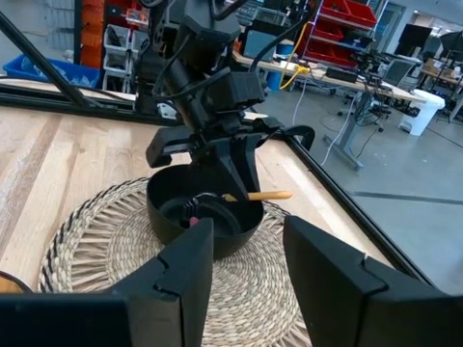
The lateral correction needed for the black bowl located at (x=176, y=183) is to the left.
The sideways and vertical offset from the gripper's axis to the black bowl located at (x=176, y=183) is 74 mm to the left and 122 mm down.
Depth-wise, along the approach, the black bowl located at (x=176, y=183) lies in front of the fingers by 341 mm.
